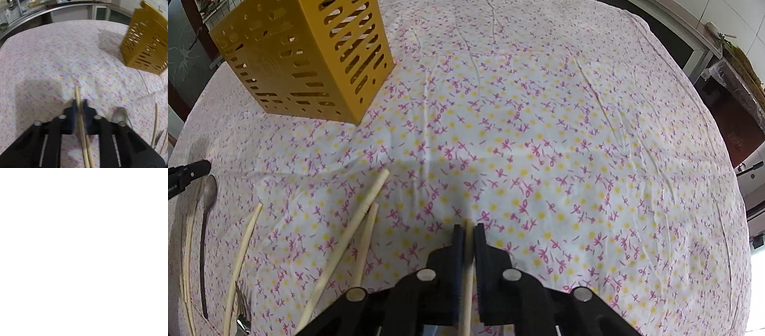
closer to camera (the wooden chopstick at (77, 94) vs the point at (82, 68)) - the wooden chopstick at (77, 94)
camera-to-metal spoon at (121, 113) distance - 4.8 inches
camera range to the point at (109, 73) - 6.1 inches
